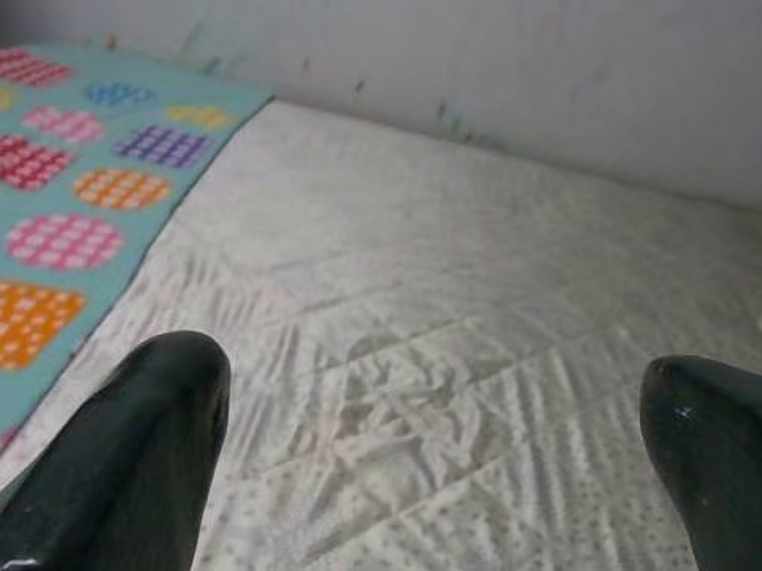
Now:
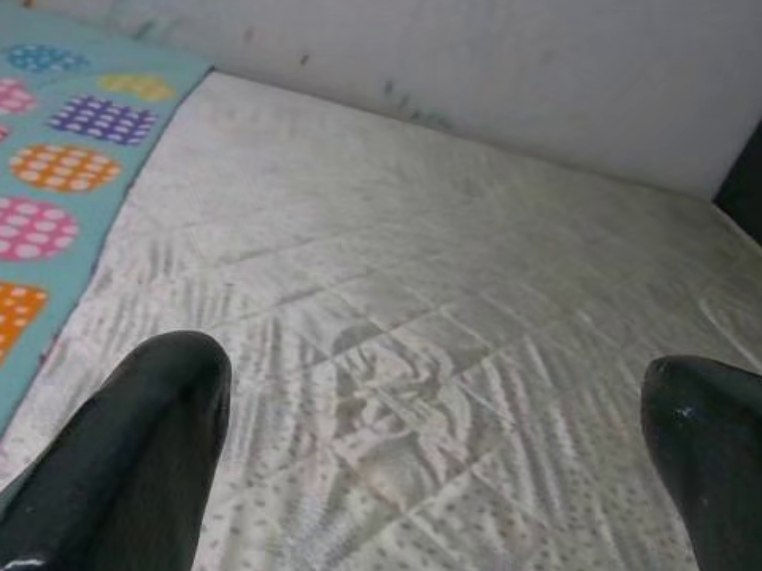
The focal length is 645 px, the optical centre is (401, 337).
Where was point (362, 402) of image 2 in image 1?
[370, 406]
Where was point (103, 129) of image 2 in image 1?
[161, 154]
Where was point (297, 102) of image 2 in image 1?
[351, 126]
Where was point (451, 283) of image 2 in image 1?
[481, 296]
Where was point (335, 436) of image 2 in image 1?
[337, 437]
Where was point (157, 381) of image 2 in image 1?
on the gripper
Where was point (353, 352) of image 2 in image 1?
[368, 359]
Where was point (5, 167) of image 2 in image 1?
[68, 188]
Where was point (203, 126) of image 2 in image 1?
[256, 150]
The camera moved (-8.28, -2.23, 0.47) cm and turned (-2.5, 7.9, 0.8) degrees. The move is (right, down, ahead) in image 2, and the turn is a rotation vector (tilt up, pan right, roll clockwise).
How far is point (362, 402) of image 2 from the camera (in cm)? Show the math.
Match in image 1: (370, 406)
Lens distortion: small
With the camera's turn undone = (370, 406) rotated by (2.5, -7.9, -0.8) degrees = (281, 380)
Parallax in x = 281 − 362 = -81 px
Pixels from centre = 281 − 401 = -120 px
Depth = (focal length × move right − pixels from centre × move ahead) ÷ parallax = (645 × (-8.28) − (-120) × 0.47) ÷ (-81) = (-5340.6 − (-56.4)) ÷ (-81) = -5284.2 ÷ (-81) = 65.2 cm
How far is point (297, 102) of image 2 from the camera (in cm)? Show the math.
Match in image 1: (351, 126)
Lens distortion: small
With the camera's turn undone = (351, 126) rotated by (2.5, -7.9, -0.8) degrees = (255, 91)
Parallax in x = 255 − 297 = -42 px
Pixels from centre = 255 − 401 = -146 px
Depth = (focal length × move right − pixels from centre × move ahead) ÷ parallax = (645 × (-8.28) − (-146) × 0.47) ÷ (-42) = (-5340.6 − (-68.62)) ÷ (-42) = -5271.98 ÷ (-42) = 125.5 cm
